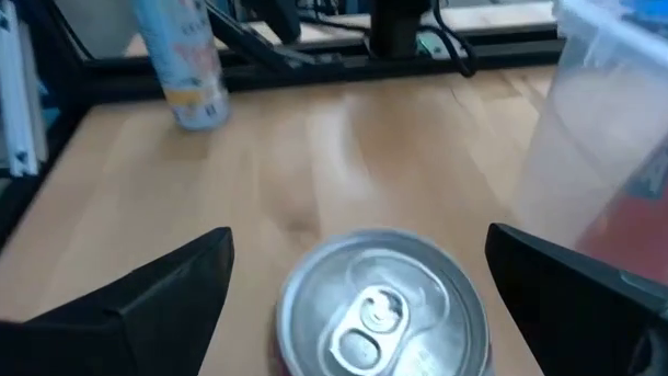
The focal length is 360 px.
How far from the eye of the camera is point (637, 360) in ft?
0.20

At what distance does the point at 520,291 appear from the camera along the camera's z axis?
0.09 m

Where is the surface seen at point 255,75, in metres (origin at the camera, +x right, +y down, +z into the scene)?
(-0.087, -0.126, 0.393)

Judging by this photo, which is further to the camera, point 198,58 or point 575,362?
point 198,58

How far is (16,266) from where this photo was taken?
0.25 metres

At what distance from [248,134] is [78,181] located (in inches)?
6.13

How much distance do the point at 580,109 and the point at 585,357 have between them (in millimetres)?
161

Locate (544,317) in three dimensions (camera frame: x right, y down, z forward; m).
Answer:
(0.050, 0.030, 0.083)

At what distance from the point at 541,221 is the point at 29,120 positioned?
17.49 inches

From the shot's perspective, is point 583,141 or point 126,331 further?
point 583,141

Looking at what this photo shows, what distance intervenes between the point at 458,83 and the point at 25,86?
0.45 m

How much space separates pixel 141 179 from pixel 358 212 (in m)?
0.19

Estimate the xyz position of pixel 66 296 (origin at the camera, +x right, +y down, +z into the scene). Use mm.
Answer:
(-179, 72, 232)

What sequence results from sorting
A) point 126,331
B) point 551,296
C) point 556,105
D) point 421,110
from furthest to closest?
point 421,110
point 556,105
point 551,296
point 126,331

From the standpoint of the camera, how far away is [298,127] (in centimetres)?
36.2

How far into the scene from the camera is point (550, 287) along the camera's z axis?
81 mm

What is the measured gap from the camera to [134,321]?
6.0 cm

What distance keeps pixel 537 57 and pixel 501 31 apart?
0.186ft

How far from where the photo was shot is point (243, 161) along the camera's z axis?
1.070ft

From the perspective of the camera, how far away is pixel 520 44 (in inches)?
17.54

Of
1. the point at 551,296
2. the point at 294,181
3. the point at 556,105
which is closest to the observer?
the point at 551,296

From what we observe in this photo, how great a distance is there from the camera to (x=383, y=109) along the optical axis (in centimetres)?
38.3

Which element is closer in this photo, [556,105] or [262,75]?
[556,105]
